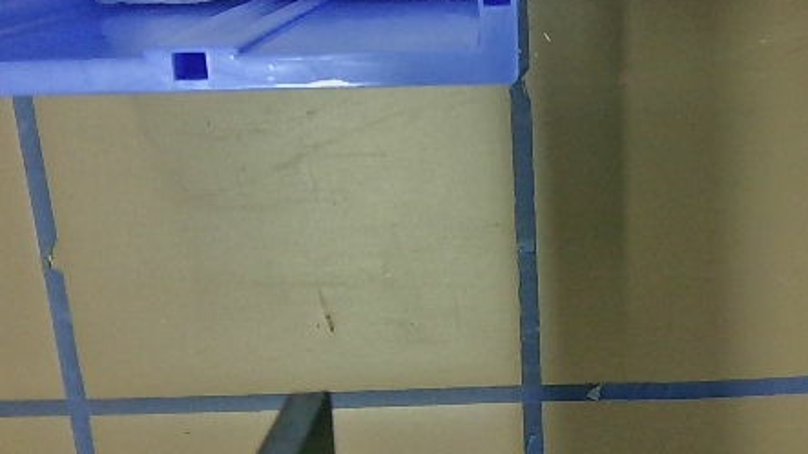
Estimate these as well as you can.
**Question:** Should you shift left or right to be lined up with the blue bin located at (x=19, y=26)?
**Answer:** Left.

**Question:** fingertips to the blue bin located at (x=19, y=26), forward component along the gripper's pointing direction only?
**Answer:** 0.160 m.

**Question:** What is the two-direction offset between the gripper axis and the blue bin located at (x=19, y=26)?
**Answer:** 0.198 m left / 0.070 m up.

